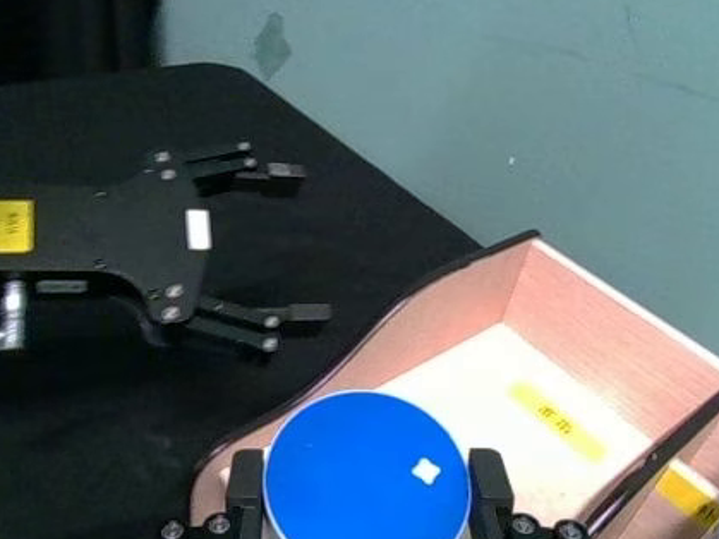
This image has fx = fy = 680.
Pixel (599, 165) is less than 90 cm from camera, true? Write 1 for yes and 0 for no. Answer: 1
What's the depth of the box at (544, 294) in this frame in cm? A rough figure will do. Answer: 33 cm.
how far is it pixel (435, 14) to the box at (544, 294)
I need it in cm. A rough figure will do. Answer: 31 cm.
does the camera sit more than 100 cm from pixel (169, 69)
Write 1 for yes and 0 for no. Answer: 0
